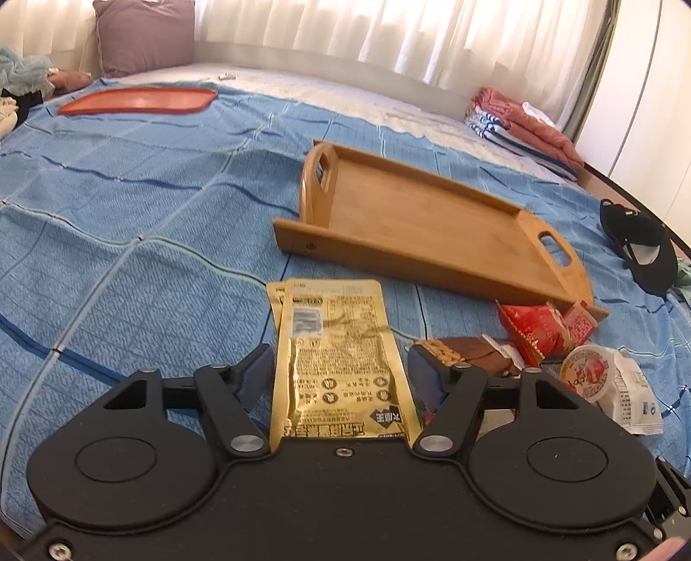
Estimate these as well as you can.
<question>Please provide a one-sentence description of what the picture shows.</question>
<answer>Beyond a black gripper, a wooden tray with handles and several packaged items rest on a blue bedspread, with folded textiles and pale curtains in the background.</answer>
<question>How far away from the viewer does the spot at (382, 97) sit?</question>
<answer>139.2 cm, roughly.</answer>
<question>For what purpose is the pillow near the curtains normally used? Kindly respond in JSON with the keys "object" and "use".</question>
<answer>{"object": "pillow", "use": "supporting the head or back while resting"}</answer>
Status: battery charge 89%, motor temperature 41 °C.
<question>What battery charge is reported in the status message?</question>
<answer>89%</answer>
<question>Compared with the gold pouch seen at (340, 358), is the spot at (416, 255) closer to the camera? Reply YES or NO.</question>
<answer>NO</answer>
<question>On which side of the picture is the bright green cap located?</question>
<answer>The cap is black; it is on the right.</answer>
